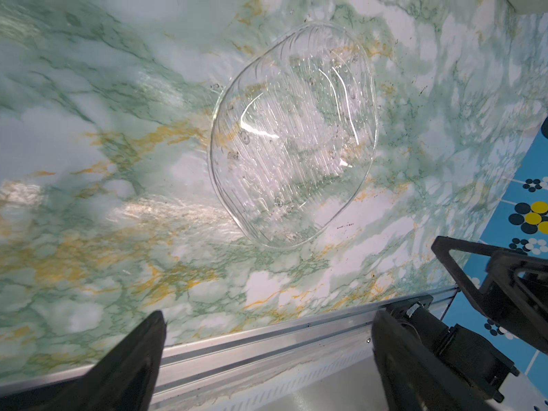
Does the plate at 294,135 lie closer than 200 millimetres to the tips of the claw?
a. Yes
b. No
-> a. Yes
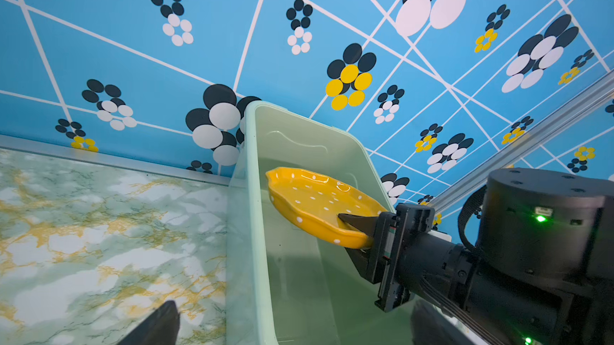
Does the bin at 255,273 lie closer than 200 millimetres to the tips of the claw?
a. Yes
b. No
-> a. Yes
